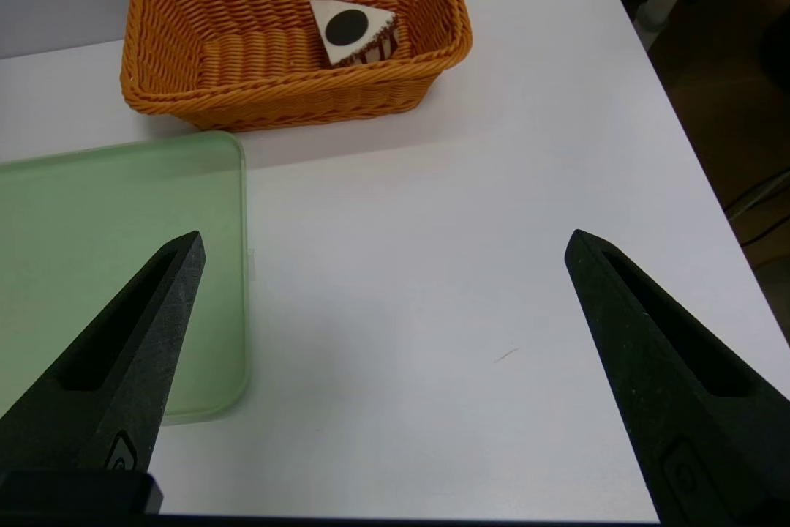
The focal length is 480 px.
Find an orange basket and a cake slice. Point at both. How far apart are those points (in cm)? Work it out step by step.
Orange basket: at (226, 68), depth ≈ 50.2 cm
Cake slice: at (359, 31), depth ≈ 42.4 cm
Gap across the image ≈ 13.8 cm
Depth gap = 50.2 - 42.4 = 7.8 cm
Total distance = √(gap across the image² + depth gap²) = √(13.8² + 7.8²) = 15.9 cm
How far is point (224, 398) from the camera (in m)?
0.372
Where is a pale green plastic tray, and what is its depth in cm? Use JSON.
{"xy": [12, 244], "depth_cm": 44.8}
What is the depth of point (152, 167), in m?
0.467
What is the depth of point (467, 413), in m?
0.349
